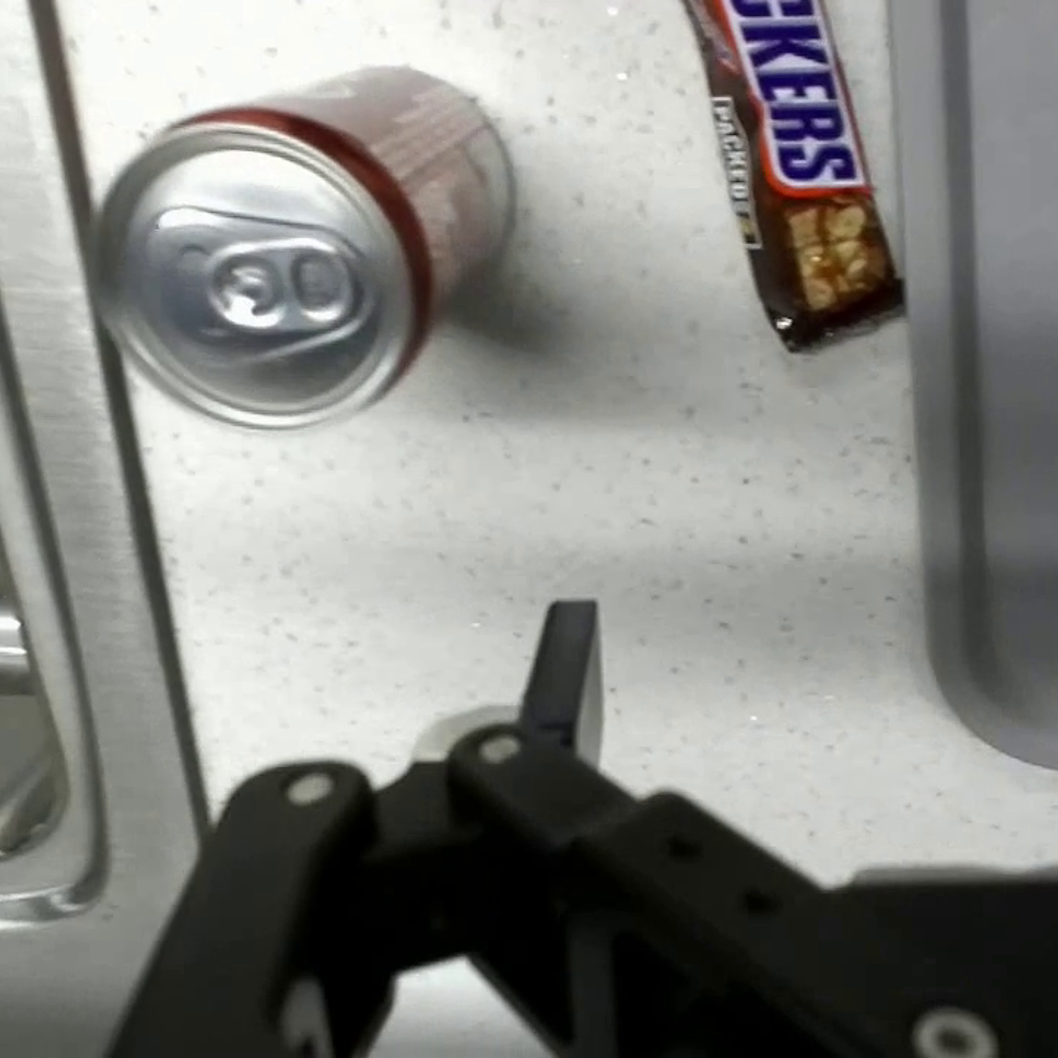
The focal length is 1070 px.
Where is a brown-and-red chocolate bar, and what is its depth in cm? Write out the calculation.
Location: (778, 90)
Edges: (729, 180), (860, 144)
Size in pixels = √((860 − 729)² + (180 − 144)²) = 136 px
Real size ≈ 3.2 cm
Distance from the camera = focal length × real size / size in pixels = 1070 × 3.2 / 136 = 25.2 cm
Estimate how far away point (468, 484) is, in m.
0.314
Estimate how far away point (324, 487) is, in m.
0.315
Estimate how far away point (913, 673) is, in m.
0.341
